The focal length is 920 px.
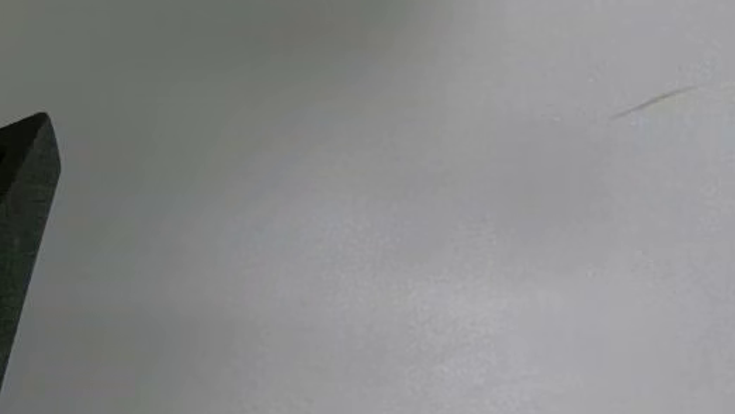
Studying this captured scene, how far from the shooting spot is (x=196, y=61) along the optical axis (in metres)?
0.236

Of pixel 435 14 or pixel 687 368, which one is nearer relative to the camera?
pixel 435 14

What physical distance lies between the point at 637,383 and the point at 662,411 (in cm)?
1.2

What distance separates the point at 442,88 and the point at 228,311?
0.273 ft

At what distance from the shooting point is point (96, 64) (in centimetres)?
23.4

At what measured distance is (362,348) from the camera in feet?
0.830

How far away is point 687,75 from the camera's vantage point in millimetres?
247

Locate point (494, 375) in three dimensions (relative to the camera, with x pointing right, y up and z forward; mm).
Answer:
(35, -47, 258)

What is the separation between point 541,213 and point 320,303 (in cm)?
6.5

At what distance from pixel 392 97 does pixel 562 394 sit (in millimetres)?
96

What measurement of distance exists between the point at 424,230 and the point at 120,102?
0.288ft

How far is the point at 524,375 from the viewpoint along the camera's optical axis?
258 millimetres

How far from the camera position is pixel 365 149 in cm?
24.4

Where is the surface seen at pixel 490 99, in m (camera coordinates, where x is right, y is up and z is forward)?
(0.032, 0.029, 0.244)

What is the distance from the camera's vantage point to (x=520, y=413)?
26.0 cm

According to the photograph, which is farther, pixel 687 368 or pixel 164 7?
pixel 687 368

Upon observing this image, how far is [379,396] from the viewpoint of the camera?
25.6cm

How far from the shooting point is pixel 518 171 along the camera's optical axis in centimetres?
24.8

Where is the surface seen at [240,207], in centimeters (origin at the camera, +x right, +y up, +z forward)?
(-3.4, 0.0, 24.3)

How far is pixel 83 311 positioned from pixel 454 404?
10.5cm
